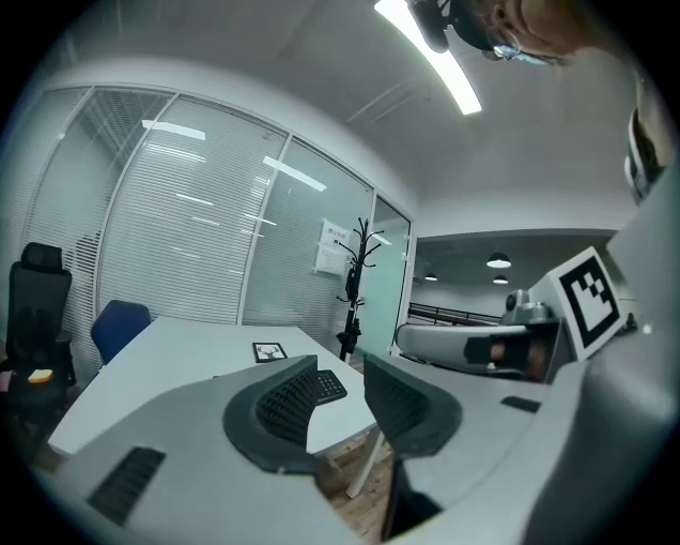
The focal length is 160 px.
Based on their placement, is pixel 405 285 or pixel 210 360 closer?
pixel 210 360

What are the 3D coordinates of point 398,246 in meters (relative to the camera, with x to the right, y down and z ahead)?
(0.842, -0.373, 2.232)

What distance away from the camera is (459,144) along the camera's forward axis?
1.880m

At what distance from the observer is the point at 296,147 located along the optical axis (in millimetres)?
1215

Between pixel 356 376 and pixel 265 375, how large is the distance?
708mm

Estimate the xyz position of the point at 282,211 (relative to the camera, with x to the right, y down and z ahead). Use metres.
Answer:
(-0.453, -0.484, 1.190)

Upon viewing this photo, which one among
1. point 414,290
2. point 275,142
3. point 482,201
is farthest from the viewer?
point 414,290

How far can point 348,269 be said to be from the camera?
5.158 ft

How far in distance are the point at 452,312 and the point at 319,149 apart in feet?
20.971

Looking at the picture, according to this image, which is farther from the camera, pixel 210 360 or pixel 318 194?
pixel 318 194

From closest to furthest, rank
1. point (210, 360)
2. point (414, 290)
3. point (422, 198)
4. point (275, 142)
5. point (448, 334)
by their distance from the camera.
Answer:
point (448, 334) < point (210, 360) < point (275, 142) < point (422, 198) < point (414, 290)

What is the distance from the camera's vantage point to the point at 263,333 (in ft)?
3.106

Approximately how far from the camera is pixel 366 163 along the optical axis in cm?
173.0

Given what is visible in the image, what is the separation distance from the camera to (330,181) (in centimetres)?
144.1

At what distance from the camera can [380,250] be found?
6.660 ft

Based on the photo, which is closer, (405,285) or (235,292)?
(235,292)

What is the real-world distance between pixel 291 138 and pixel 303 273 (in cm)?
122.6

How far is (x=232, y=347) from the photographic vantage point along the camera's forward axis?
0.662m

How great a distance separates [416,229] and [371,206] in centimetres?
107.3

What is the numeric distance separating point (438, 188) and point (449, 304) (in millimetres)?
4706

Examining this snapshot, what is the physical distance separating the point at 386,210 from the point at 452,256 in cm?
485.6

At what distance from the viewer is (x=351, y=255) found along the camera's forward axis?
62.51 inches

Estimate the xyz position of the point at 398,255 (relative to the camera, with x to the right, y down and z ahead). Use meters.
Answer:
(0.840, -0.248, 2.232)
